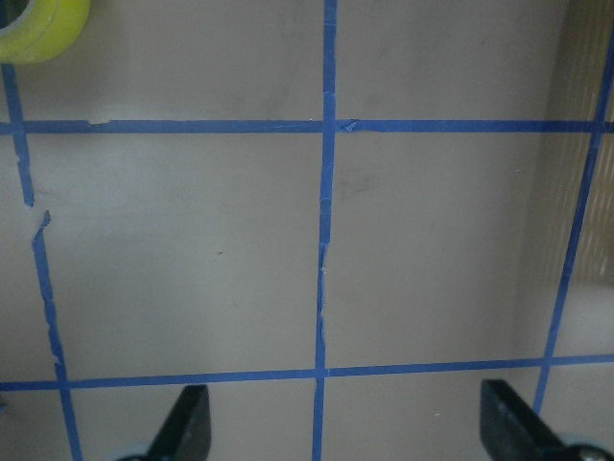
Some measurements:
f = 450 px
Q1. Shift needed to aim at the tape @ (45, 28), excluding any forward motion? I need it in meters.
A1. left by 0.184; up by 0.176

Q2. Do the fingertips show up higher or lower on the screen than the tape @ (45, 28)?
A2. Lower.

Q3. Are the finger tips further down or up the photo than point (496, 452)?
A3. Up.

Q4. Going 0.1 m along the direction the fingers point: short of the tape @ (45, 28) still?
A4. Yep.

